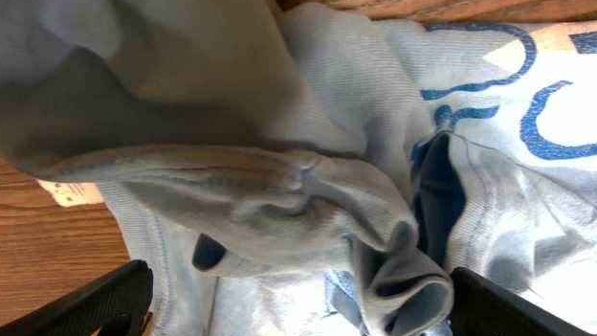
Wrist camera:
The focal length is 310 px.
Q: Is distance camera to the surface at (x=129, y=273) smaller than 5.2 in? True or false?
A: true
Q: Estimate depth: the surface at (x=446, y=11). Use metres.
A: 0.097
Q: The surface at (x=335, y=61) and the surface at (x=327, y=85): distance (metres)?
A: 0.007
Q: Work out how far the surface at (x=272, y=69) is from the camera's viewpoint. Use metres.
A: 0.088
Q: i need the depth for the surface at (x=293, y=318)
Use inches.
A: 6.7
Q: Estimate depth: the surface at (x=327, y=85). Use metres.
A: 0.093
